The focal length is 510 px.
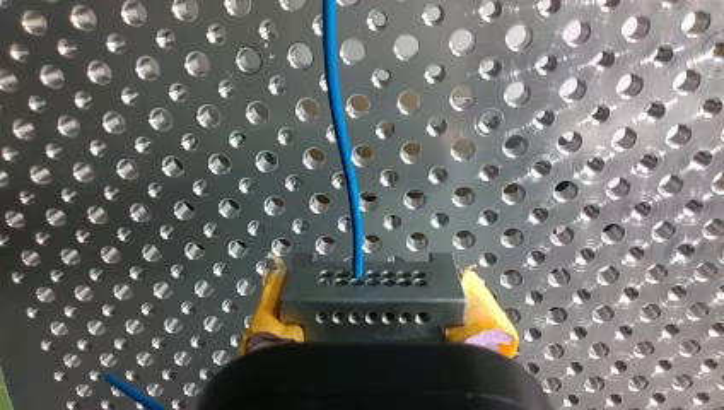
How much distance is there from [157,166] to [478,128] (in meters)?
0.13

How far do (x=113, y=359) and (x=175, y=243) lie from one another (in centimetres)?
8.2

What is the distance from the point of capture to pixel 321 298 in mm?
116

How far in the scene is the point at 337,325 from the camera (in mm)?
117

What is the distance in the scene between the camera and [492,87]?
19.3cm

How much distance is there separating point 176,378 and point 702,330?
0.828 feet

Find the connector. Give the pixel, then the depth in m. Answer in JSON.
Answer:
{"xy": [373, 296], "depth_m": 0.115}

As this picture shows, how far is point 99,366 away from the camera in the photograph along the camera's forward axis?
266 millimetres

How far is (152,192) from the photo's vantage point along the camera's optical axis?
0.732ft

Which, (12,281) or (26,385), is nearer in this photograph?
(12,281)

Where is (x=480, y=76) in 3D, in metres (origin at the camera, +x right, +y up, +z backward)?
(0.043, 0.053, -0.192)

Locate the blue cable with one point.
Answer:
[342,146]

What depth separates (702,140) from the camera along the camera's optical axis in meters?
0.20

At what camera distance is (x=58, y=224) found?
23.3cm

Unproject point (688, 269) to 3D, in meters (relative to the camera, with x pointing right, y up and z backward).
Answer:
(0.137, -0.021, -0.218)

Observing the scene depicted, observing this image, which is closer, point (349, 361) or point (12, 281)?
point (349, 361)

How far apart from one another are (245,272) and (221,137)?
0.208ft

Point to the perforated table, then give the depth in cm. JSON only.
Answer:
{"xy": [581, 171], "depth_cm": 20.4}

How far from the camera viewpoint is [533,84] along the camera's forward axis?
0.629 ft

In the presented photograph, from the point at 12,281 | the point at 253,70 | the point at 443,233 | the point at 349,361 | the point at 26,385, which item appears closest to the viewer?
the point at 349,361
